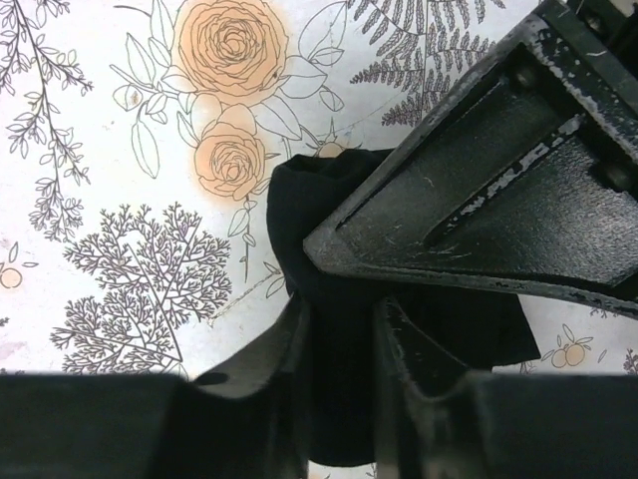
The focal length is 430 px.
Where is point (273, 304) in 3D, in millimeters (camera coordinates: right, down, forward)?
(-18, 26, 173)

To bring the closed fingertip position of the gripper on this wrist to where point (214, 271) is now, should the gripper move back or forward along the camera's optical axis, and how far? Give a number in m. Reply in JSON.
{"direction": "forward", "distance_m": 0.020}

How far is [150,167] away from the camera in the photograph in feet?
0.531

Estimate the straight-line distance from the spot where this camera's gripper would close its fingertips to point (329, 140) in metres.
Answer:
0.060

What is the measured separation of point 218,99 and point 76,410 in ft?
0.473

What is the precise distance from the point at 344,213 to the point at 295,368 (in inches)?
1.84

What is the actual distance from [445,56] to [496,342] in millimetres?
116

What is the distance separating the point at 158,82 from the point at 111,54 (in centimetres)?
1.8

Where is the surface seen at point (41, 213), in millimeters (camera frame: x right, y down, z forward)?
(-100, -9, 161)

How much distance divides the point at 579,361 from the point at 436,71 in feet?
0.470

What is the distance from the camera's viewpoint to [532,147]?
9.8cm

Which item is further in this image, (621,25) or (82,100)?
(82,100)

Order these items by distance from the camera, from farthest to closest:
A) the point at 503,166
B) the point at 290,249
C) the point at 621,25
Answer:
the point at 290,249 > the point at 503,166 > the point at 621,25

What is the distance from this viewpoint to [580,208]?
0.096 metres

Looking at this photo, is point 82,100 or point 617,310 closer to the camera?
point 617,310

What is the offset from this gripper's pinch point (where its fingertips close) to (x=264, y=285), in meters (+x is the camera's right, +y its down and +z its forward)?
(-0.030, -0.002, 0.022)

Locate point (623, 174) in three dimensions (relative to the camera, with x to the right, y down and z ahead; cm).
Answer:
(6.6, -1.4, 8.9)

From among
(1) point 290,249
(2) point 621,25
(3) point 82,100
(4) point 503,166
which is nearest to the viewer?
(2) point 621,25

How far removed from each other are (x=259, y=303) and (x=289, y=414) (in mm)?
86

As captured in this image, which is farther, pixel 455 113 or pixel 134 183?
pixel 134 183

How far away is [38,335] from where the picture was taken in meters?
0.166

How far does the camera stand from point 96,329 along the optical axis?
168 mm

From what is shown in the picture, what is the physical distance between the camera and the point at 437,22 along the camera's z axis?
16.3cm

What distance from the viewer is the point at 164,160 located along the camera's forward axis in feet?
0.531

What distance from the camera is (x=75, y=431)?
0.032m

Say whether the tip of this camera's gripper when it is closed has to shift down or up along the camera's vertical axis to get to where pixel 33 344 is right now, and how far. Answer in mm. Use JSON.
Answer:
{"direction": "down", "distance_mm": 19}

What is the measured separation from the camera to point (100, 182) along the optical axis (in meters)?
0.161
